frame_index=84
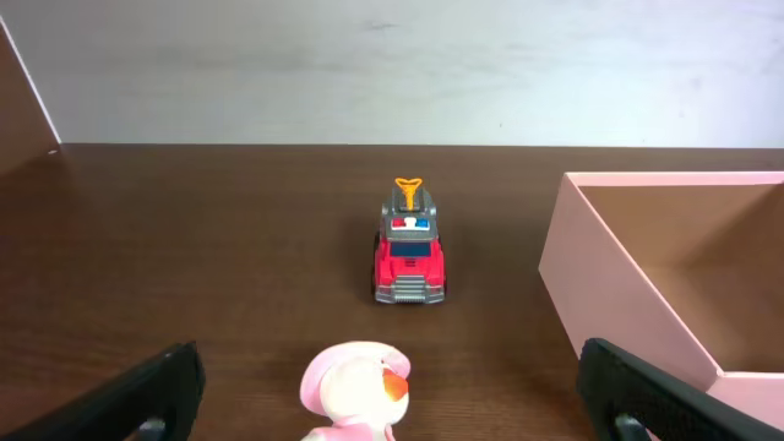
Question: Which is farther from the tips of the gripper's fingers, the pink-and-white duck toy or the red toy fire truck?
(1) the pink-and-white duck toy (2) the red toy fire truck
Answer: (2)

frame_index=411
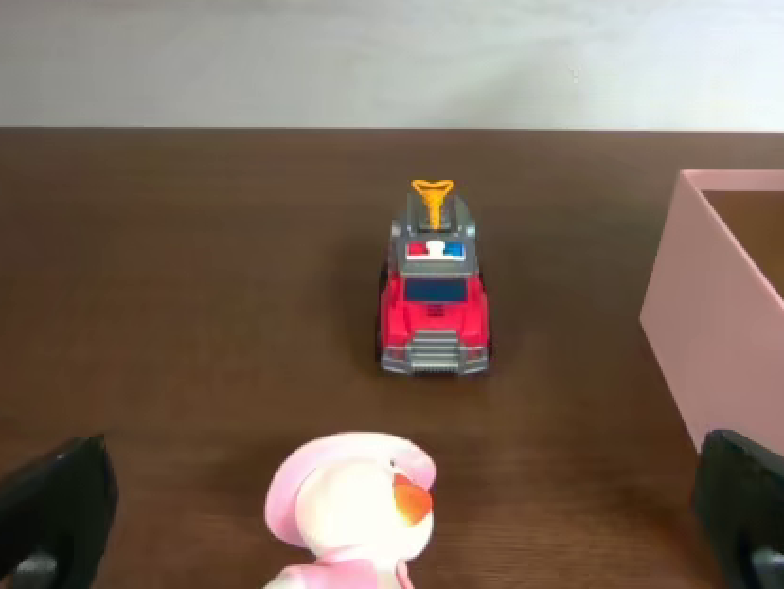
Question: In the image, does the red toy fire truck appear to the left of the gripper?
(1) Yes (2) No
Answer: (2)

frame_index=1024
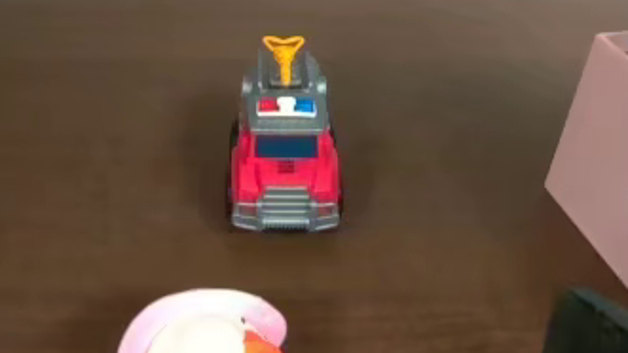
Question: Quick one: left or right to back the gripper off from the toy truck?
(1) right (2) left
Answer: (2)

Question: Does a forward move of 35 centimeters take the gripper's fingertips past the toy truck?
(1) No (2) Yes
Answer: (2)

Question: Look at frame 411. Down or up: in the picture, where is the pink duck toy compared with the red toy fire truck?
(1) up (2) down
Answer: (2)

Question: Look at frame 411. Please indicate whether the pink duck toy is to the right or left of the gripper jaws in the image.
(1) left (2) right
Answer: (1)

